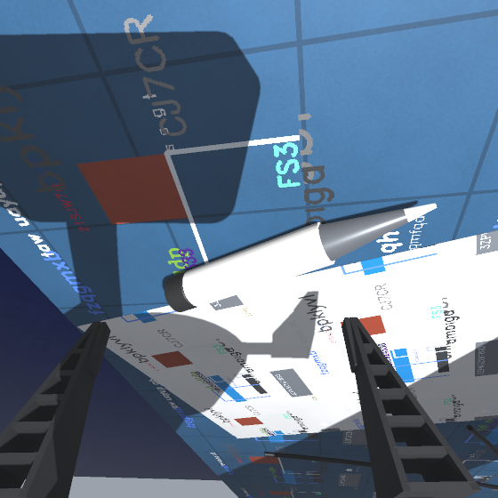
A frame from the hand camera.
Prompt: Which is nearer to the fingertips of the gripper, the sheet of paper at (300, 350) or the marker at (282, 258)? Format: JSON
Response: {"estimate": "marker"}

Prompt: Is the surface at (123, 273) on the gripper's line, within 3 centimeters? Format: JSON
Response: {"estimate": false}

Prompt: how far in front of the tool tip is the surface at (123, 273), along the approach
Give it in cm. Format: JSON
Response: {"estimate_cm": 3.4}

